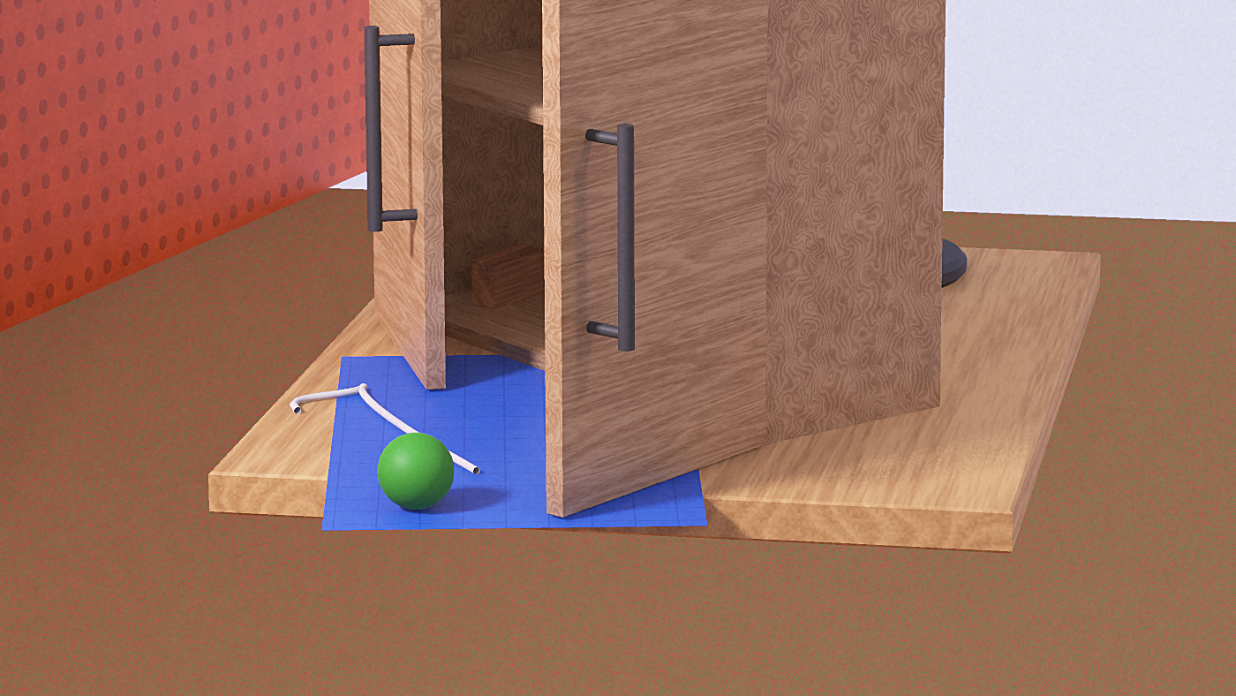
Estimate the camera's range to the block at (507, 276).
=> 11 feet, roughly.
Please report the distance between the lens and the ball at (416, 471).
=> Close to 10 feet.
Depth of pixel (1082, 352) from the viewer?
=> Estimated at 23 feet.
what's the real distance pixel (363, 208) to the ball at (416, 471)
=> 16 feet or so.
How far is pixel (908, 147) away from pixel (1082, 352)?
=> 12 feet
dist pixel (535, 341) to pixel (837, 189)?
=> Somewhere around 1 foot.
